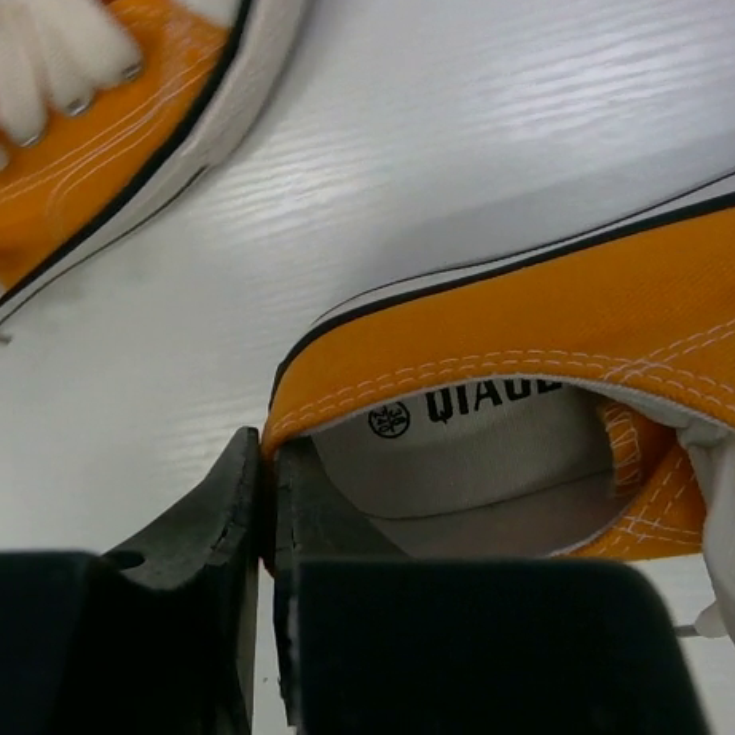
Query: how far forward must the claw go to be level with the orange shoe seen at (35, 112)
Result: Approximately 6.6 centimeters
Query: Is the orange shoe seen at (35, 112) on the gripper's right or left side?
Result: Left
